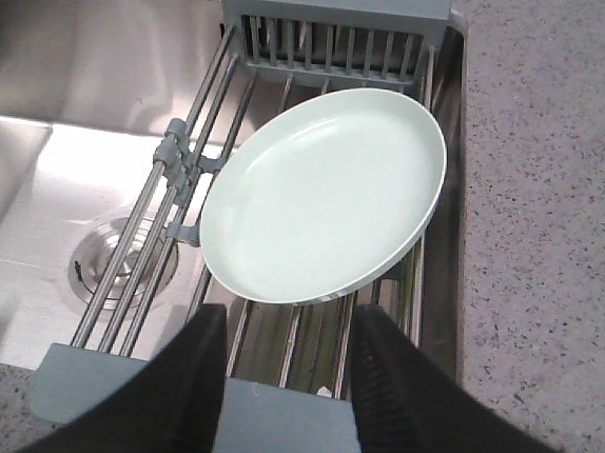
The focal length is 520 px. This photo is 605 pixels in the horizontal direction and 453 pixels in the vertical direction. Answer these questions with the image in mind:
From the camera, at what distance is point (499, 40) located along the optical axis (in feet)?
1.30

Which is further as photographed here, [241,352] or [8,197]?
[8,197]

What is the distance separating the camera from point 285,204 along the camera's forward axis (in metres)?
0.38

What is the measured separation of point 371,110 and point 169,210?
0.534 ft

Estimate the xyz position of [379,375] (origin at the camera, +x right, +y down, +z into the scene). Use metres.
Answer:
(0.015, 0.030, 0.106)

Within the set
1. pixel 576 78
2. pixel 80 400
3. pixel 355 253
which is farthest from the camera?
pixel 576 78

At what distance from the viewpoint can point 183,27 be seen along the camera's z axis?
1.546ft

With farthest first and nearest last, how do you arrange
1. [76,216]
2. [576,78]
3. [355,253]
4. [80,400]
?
[76,216] → [576,78] → [355,253] → [80,400]

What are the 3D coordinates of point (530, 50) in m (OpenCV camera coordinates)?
(0.169, -0.131, 0.389)

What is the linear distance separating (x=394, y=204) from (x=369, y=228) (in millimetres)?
21

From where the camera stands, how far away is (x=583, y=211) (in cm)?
30.3

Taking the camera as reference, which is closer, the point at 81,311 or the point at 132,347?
the point at 132,347

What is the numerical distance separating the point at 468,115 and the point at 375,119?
0.06m

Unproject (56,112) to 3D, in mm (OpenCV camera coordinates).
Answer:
(-285, -133, 599)

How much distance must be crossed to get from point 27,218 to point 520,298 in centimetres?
48.6

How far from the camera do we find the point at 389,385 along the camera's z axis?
0.10 meters

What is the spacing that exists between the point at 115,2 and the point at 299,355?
35.6 cm

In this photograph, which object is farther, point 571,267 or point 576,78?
point 576,78

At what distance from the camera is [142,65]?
1.704 ft

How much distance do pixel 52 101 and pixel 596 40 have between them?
53.9cm

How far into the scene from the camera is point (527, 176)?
1.048ft

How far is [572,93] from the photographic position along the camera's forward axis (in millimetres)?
361

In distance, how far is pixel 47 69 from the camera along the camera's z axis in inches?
21.64
